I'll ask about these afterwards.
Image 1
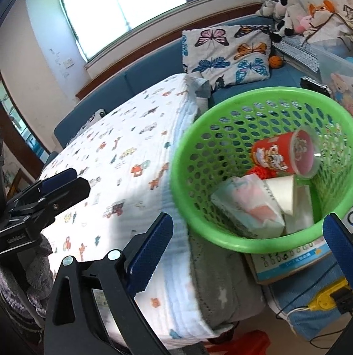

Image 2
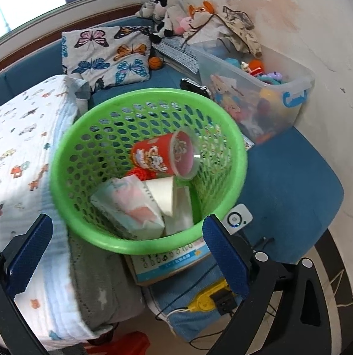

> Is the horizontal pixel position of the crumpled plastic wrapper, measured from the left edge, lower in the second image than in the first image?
yes
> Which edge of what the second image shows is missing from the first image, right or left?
right
